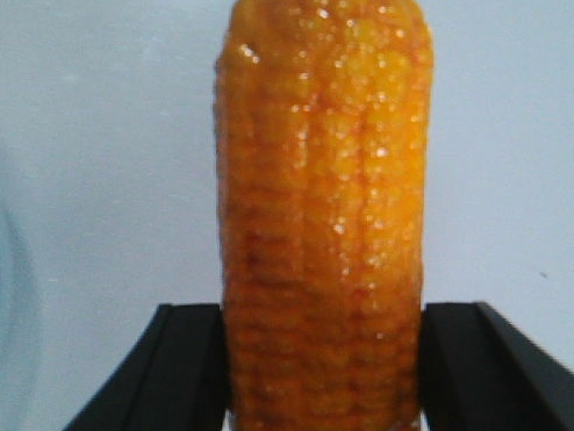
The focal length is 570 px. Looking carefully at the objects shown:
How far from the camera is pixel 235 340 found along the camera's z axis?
10.5 cm

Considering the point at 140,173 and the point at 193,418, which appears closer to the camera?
the point at 193,418

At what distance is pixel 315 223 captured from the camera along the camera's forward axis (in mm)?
95

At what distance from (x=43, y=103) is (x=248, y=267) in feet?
0.534

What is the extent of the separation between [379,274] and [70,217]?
15.9cm

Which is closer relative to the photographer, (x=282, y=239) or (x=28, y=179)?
(x=282, y=239)

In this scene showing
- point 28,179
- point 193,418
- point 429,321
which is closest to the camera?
point 193,418

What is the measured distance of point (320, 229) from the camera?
0.095 meters

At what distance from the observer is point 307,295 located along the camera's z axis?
0.097 m

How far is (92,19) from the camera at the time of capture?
234 millimetres

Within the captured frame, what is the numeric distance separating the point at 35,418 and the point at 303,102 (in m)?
0.177

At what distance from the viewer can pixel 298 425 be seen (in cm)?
10.2

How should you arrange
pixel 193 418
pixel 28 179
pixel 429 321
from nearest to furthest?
pixel 193 418 → pixel 429 321 → pixel 28 179

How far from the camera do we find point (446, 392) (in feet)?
0.305

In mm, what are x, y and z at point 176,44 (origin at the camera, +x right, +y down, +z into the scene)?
(-46, -70, 237)

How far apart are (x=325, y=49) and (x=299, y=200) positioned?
2.5 cm

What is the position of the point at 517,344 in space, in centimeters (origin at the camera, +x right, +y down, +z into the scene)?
(3.7, 2.1, 9.2)

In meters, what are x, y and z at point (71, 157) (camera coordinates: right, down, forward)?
(-0.083, -0.023, 0.226)

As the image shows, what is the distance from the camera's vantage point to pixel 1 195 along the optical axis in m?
0.220

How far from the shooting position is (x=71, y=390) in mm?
215

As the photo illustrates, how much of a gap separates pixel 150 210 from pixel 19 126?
0.194ft

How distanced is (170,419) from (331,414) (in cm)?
3.1

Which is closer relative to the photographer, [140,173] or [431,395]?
[431,395]
